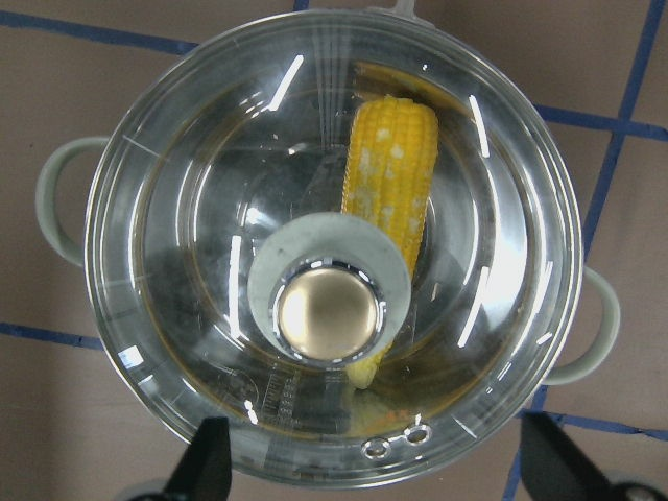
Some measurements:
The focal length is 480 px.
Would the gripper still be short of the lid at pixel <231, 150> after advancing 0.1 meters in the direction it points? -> Yes.
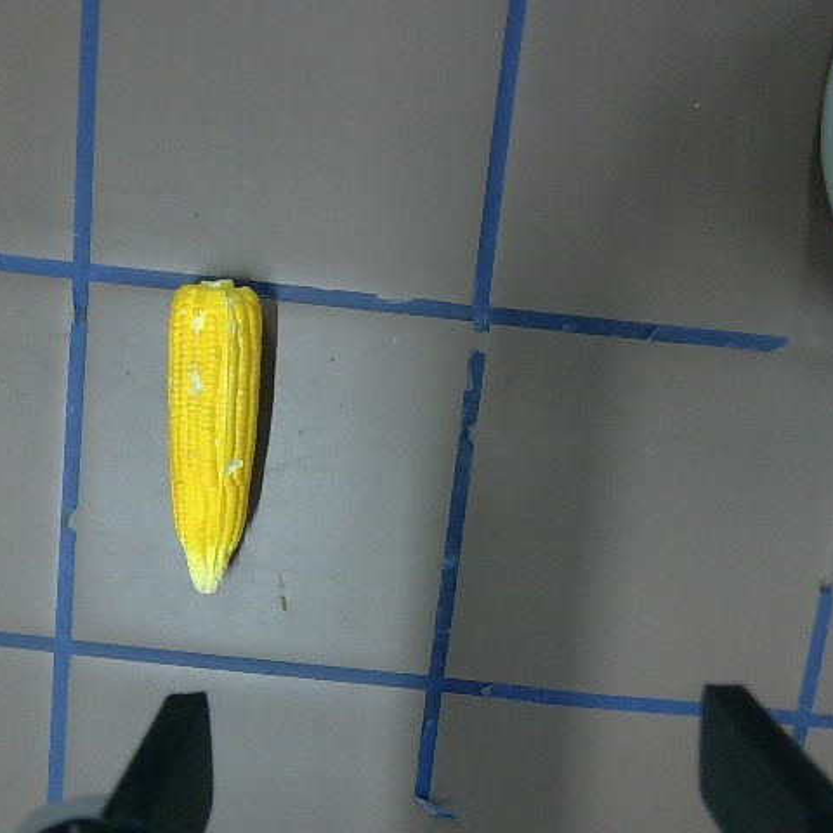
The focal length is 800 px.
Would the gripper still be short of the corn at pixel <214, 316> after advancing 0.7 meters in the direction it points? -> No.
